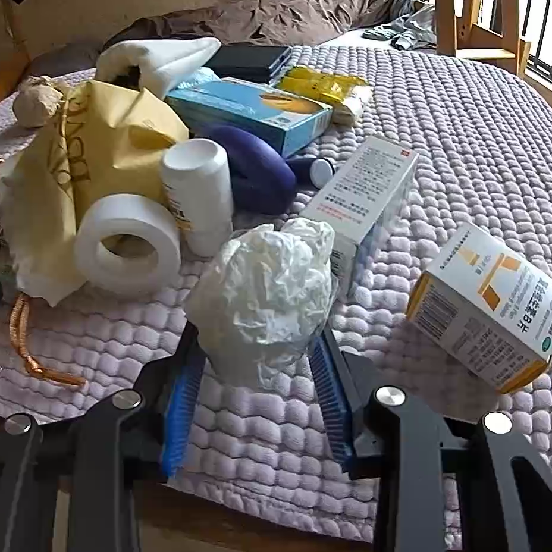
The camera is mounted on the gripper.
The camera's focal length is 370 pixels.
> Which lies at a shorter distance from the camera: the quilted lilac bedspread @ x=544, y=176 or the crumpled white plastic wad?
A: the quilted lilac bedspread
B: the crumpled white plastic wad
B
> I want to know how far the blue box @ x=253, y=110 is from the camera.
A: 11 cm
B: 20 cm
B
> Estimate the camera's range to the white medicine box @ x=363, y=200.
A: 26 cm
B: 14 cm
B
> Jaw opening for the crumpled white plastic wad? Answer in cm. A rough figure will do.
3 cm
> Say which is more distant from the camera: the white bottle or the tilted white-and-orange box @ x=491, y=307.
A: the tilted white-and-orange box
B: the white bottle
B
